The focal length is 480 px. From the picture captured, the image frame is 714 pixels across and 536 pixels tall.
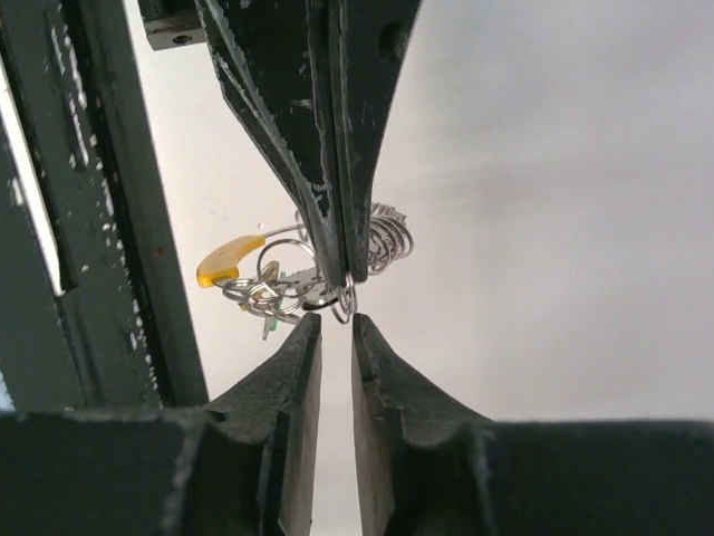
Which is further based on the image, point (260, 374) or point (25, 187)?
point (25, 187)

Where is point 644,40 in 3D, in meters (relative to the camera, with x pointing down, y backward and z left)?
(-0.190, -0.406, -0.240)

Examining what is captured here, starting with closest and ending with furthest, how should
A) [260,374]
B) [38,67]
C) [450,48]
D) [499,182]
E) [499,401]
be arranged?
[260,374]
[38,67]
[450,48]
[499,182]
[499,401]

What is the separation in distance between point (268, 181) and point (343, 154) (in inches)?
10.54

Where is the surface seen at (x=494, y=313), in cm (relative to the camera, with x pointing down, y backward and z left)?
(4.2, -45.3, -12.8)

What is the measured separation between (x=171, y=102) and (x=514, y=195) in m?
0.292

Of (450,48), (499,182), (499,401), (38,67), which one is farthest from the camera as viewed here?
(499,401)

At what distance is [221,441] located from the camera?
0.040 m

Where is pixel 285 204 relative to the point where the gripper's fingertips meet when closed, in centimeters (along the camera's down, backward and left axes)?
(-6.8, -23.9, 5.2)

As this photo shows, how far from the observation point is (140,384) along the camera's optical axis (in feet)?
1.325

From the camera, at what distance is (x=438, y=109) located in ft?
1.280

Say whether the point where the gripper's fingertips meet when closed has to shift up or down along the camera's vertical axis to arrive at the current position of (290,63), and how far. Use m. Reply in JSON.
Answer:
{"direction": "up", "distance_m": 0.062}

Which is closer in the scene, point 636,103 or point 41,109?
point 41,109

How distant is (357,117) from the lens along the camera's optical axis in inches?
4.68

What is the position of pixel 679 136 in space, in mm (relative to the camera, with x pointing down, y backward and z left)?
(-118, -437, -290)

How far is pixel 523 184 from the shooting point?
42.2 cm

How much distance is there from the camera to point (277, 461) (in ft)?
0.171

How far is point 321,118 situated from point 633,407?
0.533 m

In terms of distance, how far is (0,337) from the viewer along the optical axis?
369 millimetres

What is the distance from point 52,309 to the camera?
0.372 metres

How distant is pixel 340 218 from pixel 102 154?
0.961ft

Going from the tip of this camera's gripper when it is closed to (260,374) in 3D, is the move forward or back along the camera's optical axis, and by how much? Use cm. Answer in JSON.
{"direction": "back", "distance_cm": 5.4}

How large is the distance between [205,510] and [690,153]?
0.529m

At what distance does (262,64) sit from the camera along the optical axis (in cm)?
10.3

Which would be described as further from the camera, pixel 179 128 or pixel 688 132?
pixel 688 132

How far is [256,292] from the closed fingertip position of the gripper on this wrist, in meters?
0.050

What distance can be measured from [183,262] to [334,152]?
0.969 feet
